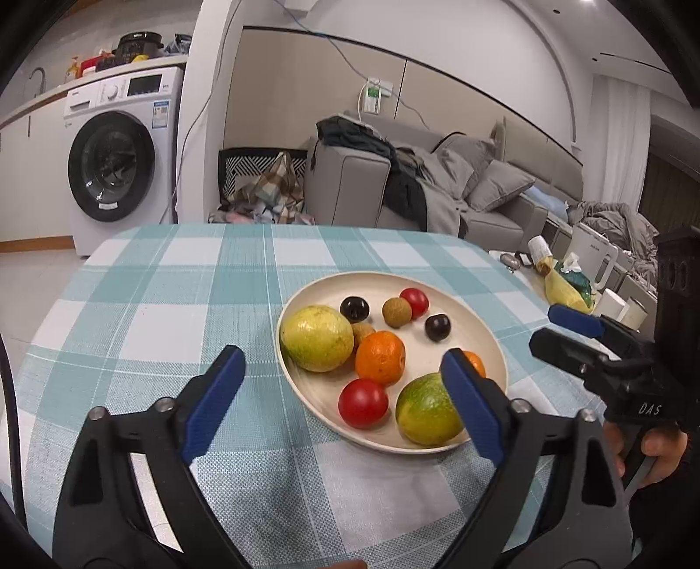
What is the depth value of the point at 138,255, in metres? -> ~0.275 m
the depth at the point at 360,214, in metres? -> ~0.990 m
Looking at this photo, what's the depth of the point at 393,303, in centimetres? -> ~24.6 cm
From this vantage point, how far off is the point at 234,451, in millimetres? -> ~128 mm
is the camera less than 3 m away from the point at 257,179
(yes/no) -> yes
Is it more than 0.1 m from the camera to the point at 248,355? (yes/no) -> yes
